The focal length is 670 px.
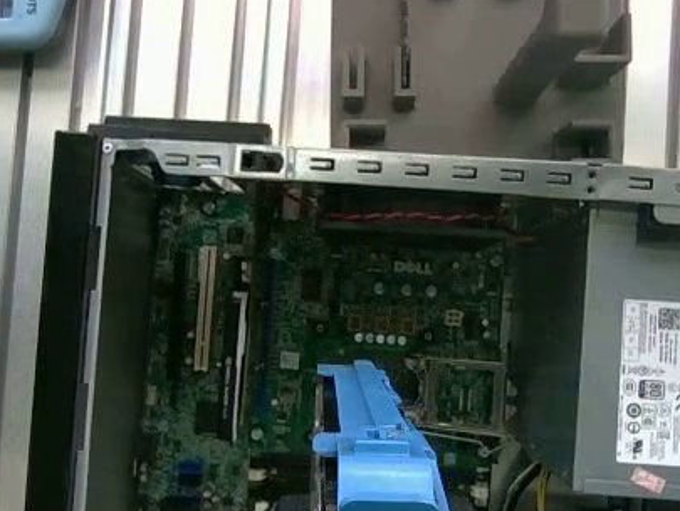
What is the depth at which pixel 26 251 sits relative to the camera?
0.491 metres

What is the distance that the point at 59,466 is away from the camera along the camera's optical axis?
0.307 meters

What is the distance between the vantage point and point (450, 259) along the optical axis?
0.463m

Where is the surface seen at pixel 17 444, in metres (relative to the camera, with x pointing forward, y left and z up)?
(0.483, 0.238, -0.140)

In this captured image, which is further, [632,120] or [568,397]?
[632,120]

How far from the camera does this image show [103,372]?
333 millimetres

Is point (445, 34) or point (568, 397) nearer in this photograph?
point (568, 397)

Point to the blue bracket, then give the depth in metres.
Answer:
(383, 506), 0.120 metres

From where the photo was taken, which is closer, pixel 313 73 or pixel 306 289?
pixel 306 289

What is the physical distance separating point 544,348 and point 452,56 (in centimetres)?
22.4

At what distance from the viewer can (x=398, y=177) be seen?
1.017 feet

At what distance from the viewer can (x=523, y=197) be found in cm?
32.0

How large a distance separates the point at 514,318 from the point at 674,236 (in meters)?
0.152

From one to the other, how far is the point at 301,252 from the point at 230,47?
165 millimetres

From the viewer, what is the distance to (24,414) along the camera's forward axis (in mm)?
484

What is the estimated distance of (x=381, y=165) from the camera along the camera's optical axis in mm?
311

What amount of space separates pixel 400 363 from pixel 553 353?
122 millimetres

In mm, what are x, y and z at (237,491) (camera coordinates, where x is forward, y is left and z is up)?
(454, 71, -163)
